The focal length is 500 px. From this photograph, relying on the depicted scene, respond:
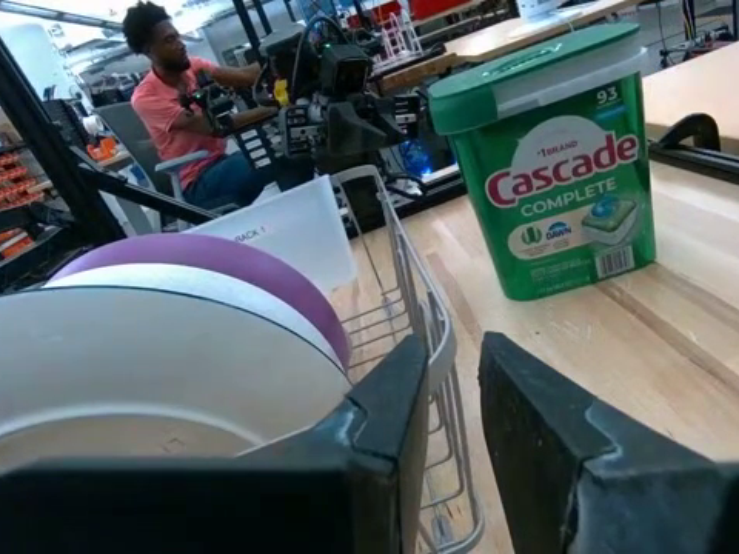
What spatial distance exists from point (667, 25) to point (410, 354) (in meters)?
4.858

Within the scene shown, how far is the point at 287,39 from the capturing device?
22.92 inches

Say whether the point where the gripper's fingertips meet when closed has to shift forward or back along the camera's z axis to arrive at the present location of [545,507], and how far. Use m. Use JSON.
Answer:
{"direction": "back", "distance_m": 0.042}

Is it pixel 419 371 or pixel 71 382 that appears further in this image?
pixel 71 382

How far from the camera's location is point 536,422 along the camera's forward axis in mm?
68

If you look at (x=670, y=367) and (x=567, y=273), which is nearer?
(x=670, y=367)

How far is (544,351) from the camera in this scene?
0.356m

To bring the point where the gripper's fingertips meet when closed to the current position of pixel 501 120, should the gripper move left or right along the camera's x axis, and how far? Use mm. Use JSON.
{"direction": "right", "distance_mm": 78}

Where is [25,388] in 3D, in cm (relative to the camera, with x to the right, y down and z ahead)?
(-10.9, 3.6, 16.6)

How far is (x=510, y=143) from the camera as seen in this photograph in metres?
0.368

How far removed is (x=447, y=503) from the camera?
277 millimetres

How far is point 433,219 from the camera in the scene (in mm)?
694

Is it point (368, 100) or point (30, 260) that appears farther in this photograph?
point (30, 260)

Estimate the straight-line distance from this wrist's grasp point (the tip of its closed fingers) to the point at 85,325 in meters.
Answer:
0.129

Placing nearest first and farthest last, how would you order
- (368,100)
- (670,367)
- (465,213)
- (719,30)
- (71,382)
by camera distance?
(71,382)
(670,367)
(368,100)
(465,213)
(719,30)

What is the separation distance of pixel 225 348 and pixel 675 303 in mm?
319

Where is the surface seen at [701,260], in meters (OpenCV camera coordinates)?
(0.266, -0.013, 0.378)

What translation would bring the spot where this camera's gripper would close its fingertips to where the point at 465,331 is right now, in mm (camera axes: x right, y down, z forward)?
(62, 27, 305)

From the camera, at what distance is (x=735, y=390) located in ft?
0.875

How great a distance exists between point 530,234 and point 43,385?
337 millimetres

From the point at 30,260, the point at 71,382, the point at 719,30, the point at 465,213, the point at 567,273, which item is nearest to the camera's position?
the point at 71,382

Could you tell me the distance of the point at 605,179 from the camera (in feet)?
1.209

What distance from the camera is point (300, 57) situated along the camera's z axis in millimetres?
569

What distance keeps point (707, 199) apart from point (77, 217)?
80.3 centimetres

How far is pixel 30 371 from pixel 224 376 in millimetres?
59

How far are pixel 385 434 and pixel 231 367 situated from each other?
0.132 meters

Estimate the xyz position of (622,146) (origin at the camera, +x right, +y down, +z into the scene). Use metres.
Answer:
(0.189, -0.097, 0.357)
